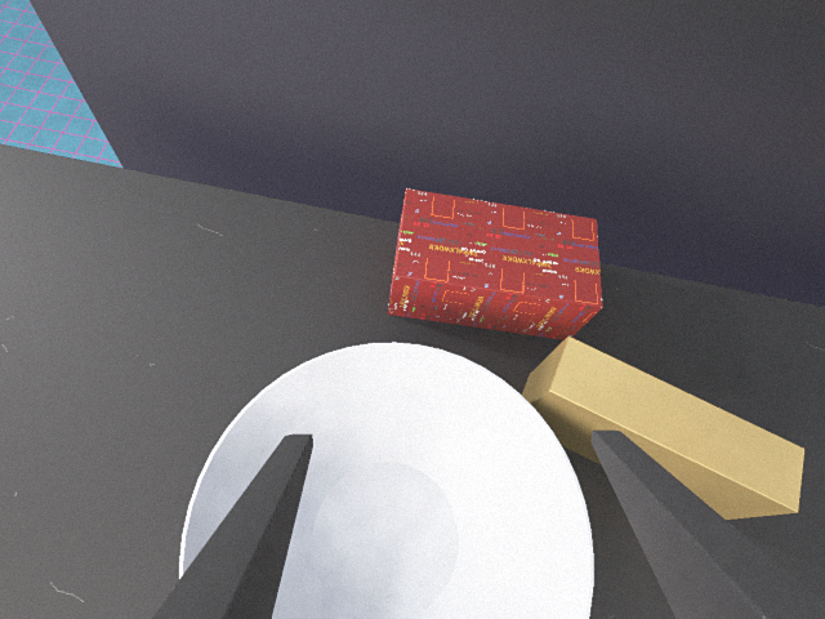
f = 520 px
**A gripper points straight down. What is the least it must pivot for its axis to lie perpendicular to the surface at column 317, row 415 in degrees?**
47 degrees

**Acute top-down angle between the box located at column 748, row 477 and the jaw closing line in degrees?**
26 degrees

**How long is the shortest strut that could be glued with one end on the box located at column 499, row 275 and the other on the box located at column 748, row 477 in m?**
0.039 m

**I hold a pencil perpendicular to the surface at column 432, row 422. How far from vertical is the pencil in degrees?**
46 degrees

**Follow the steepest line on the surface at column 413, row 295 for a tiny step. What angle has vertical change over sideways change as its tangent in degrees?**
90 degrees

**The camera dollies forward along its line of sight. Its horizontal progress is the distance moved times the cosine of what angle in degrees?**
64 degrees

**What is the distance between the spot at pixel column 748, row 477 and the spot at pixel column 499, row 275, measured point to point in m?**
0.226 m

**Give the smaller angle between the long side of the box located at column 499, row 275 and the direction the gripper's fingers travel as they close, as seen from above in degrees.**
7 degrees

